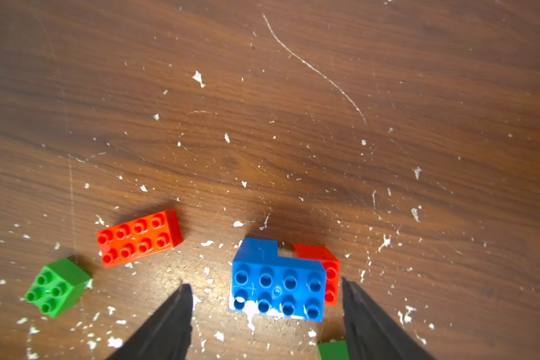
Camera-to-green cube at column 58, row 285 range? In millimetres, please.
~173mm.
Before grasping the green cube at column 58, row 285, should you move the gripper right? Yes or no?
No.
